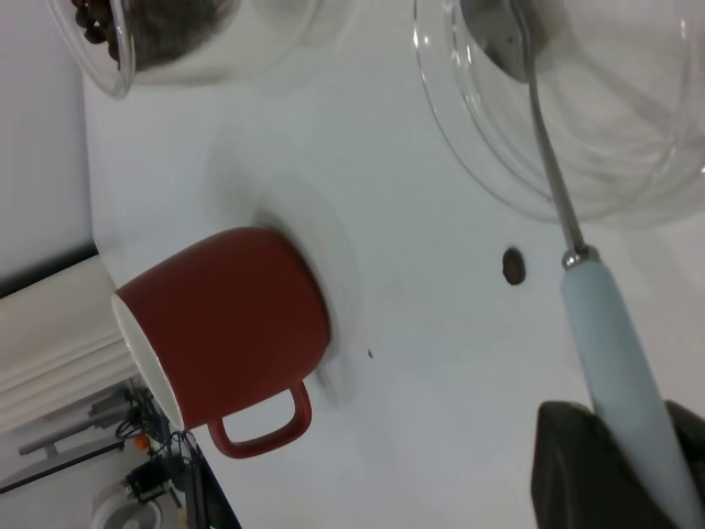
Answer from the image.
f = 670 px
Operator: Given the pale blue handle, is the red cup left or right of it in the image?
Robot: Left
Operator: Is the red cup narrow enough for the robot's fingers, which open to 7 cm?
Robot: No
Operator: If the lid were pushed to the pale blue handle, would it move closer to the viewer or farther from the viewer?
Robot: Closer
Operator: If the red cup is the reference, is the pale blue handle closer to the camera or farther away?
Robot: Closer
